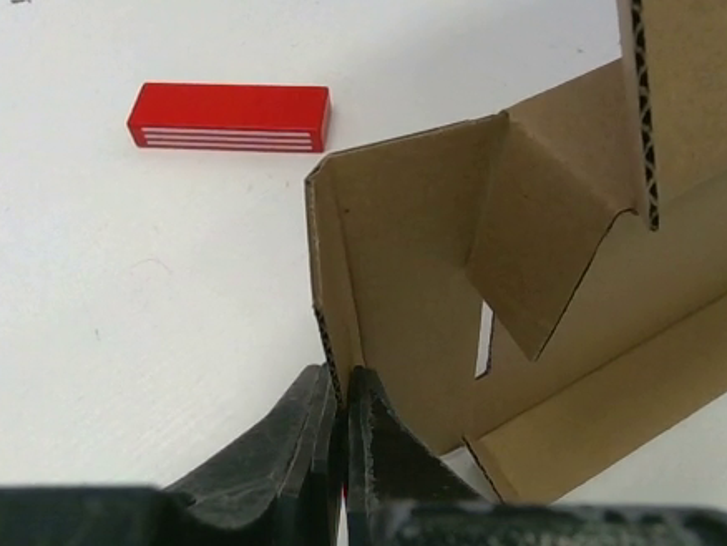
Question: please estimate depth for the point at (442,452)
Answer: 8.4 in

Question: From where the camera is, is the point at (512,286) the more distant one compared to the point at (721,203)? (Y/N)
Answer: N

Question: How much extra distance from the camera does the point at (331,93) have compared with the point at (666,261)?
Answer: 5.0 in

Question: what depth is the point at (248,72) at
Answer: 12.8 in

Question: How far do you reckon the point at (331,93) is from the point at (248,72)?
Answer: 1.8 in

